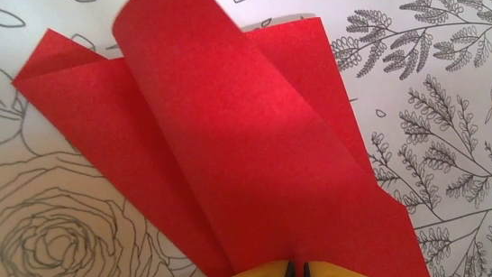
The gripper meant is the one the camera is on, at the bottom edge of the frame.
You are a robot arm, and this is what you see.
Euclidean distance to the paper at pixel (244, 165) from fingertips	3 centimeters
